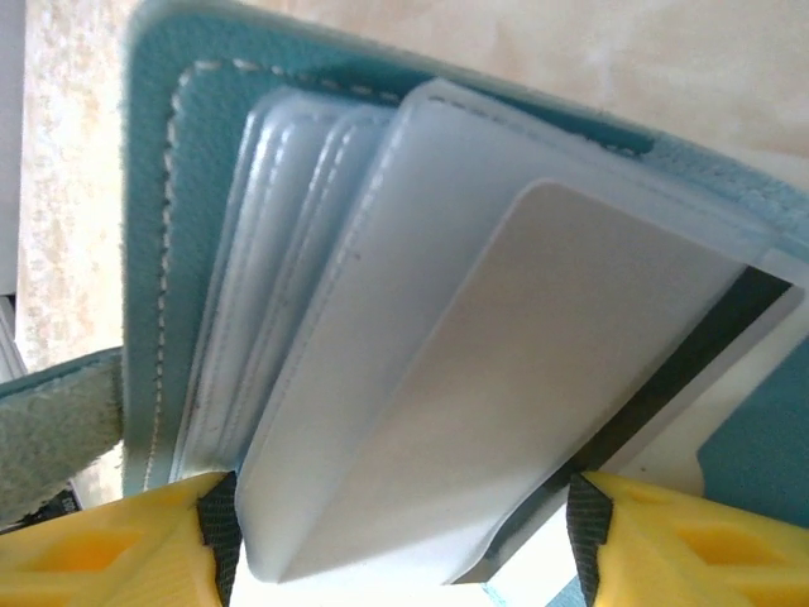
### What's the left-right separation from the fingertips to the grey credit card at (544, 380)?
right 20 mm

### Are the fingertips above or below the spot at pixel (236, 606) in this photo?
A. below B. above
B

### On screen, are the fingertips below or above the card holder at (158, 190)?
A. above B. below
B

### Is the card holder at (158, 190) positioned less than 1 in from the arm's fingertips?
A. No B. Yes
A

